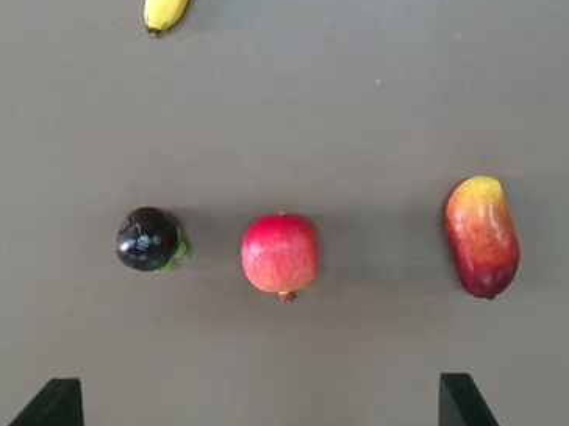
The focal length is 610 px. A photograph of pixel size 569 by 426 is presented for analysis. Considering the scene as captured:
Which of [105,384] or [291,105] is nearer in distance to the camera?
[291,105]

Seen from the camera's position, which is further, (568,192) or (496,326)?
(496,326)

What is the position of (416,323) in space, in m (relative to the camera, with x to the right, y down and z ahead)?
(0.141, 0.117, 0.652)

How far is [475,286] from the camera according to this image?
0.588m

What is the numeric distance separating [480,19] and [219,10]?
25.3cm

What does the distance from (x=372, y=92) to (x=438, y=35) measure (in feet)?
0.276

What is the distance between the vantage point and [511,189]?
60.7 cm

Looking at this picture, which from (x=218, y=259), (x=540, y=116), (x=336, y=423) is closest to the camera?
(x=540, y=116)

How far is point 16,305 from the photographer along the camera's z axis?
0.669 m

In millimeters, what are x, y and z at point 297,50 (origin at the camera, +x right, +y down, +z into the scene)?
(13, -160, 583)

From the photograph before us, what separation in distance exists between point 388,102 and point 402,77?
0.092 feet

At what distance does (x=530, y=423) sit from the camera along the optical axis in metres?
0.677

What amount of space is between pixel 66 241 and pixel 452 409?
22.35 inches

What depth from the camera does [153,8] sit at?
55.1 centimetres

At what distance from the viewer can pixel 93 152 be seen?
2.035 ft

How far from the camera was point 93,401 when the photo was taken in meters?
0.695

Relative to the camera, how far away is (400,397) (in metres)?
0.676

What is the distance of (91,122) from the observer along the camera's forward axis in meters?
0.612

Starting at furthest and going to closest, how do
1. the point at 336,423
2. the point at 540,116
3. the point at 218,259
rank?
the point at 336,423 > the point at 218,259 > the point at 540,116

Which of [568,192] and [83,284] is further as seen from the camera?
[83,284]

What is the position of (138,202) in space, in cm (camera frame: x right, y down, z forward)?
(-15.0, -1.2, 63.1)

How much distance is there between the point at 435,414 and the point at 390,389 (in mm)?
59

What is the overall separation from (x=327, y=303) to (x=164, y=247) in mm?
182
